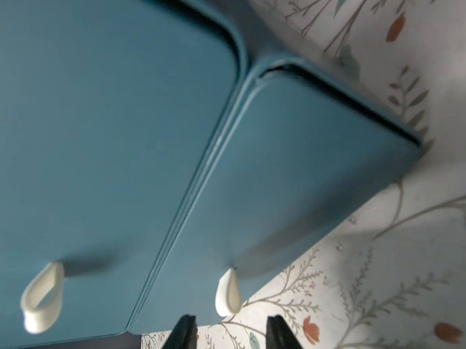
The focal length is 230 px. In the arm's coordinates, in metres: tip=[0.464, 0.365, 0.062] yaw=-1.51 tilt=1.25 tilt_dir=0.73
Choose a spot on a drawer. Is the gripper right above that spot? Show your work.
Drawer: at (311, 154)
Spot straight below the gripper: (315, 322)
Gap right in the picture ≈ 0.052 m
Gap up in the picture ≈ 0.049 m
Picture right, in the arm's axes = (cos(yaw), sin(yaw)) = (cos(-1.51), sin(-1.51)) = (0.061, -0.998)
Picture up, in the arm's axes = (-sin(yaw), cos(yaw)) = (0.998, 0.061)
Move = gap right · picture right + gap up · picture up = 0.052 · (0.061, -0.998) + 0.049 · (0.998, 0.061) = (0.052, -0.049) m
Goal = tip + move = (0.464, 0.365) + (0.052, -0.049) = (0.516, 0.316) m
Length of the move = √(0.052² + (-0.049)²) = 0.071 m
Lined up (within 0.02 m)? 0.071 ≥ 0.02, so no
